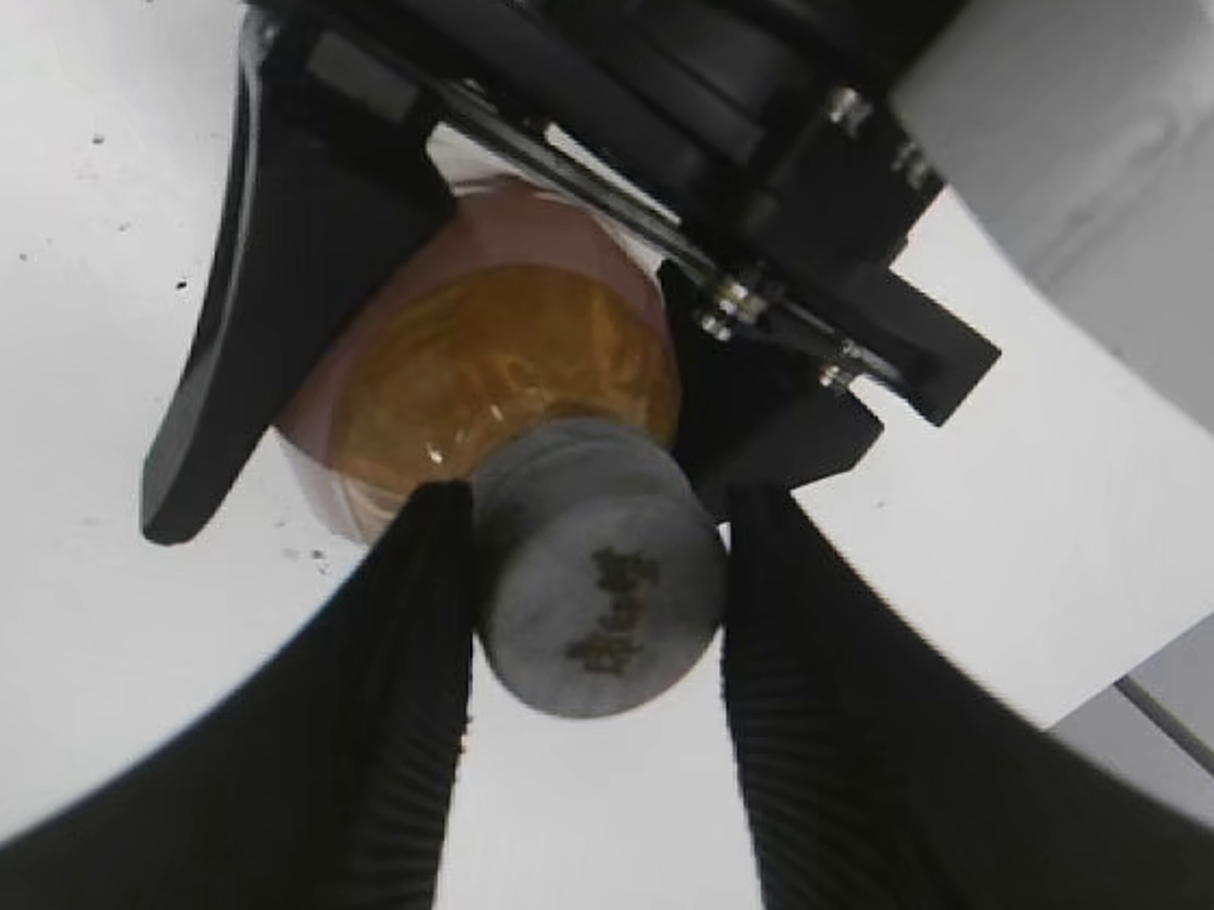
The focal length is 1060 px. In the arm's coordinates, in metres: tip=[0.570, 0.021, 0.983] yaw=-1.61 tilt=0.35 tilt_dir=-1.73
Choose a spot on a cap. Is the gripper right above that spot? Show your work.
Cap: pixel (599, 596)
Spot straight below the gripper: (604, 573)
Gap right in the picture ~ -0.004 m
Gap up in the picture ~ 0.007 m (as if seen from straight overhead; perspective puts the point's pixel below the landing spot)
Picture right, in the arm's axes = (cos(yaw), sin(yaw)) = (cos(-1.61), sin(-1.61)) = (-0.039, -0.999)
Picture up, in the arm's axes = (-sin(yaw), cos(yaw)) = (0.999, -0.039)
Move = gap right * picture right + gap up * picture up = -0.004 * (-0.039, -0.999) + 0.007 * (0.999, -0.039) = (0.007, 0.004) m
Goal = tip + move = (0.570, 0.021) + (0.007, 0.004) = (0.577, 0.025) m
Distance to move = sqrt(0.007**2 + 0.004**2) = 0.008 m
Lined up (within 0.02 m)? 0.008 < 0.02, so yes
